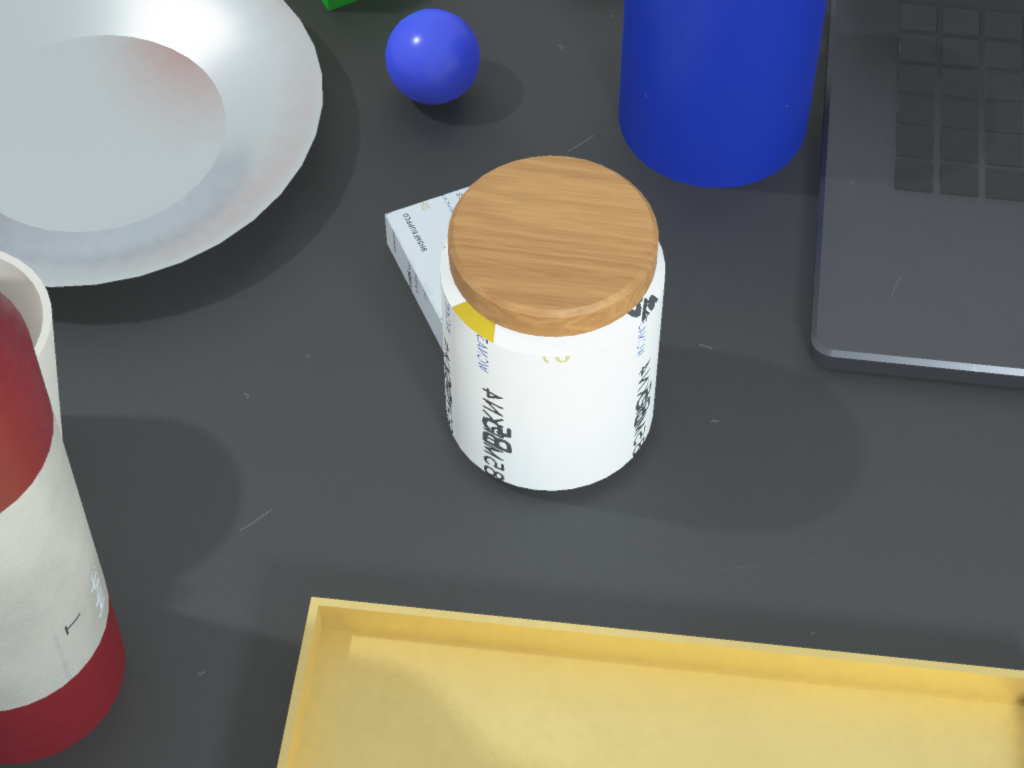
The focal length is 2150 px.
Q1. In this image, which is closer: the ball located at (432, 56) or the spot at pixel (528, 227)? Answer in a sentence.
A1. The spot at pixel (528, 227) is nearer.

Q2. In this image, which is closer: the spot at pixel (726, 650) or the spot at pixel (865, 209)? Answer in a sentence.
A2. The spot at pixel (726, 650) is nearer.

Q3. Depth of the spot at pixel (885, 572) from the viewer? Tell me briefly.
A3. Around 81.1 cm.

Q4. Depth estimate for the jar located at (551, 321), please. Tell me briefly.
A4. Approximately 74.5 cm.

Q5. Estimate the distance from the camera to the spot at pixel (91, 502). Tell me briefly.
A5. 83.0 cm from the camera.

